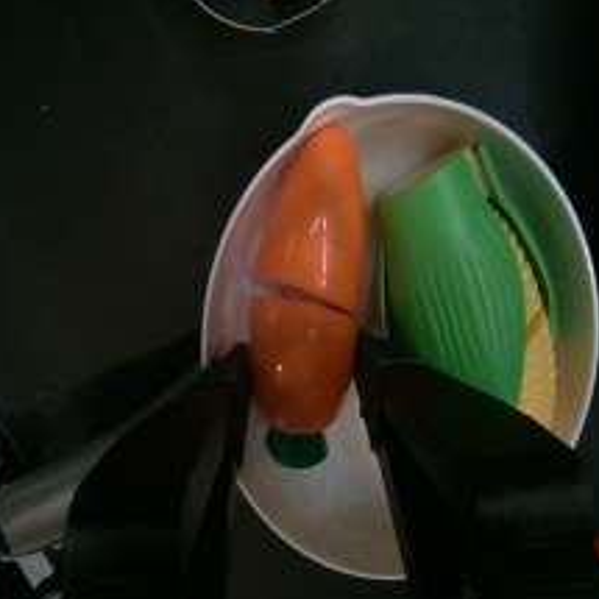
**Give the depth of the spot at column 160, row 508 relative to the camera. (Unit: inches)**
2.8

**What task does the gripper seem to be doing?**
Grasping the toy carrot

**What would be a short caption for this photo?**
Gripper over toy vegetables in a bowl

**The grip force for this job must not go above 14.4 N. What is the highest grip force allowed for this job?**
The highest grip force allowed is 14.4 N.

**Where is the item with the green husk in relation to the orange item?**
It is to the right of the orange item, inside the same white container.

